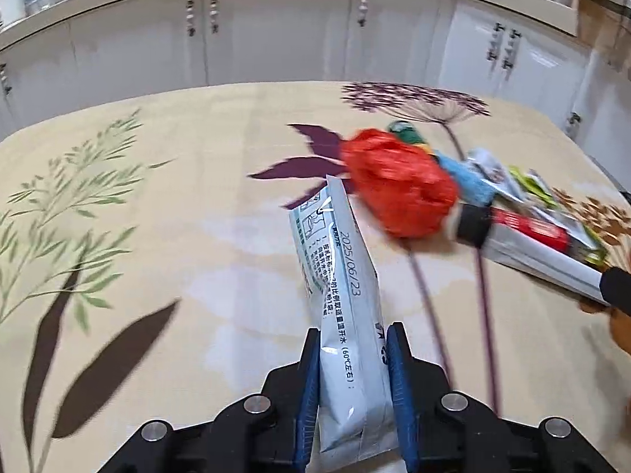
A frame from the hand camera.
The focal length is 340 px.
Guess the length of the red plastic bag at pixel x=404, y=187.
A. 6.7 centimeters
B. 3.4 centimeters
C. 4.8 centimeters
A
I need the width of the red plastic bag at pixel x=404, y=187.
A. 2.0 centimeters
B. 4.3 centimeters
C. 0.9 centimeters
B
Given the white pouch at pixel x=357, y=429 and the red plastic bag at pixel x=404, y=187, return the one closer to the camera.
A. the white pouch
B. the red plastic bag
A
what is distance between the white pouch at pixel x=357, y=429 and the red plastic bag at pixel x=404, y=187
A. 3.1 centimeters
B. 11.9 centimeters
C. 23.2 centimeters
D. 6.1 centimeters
B
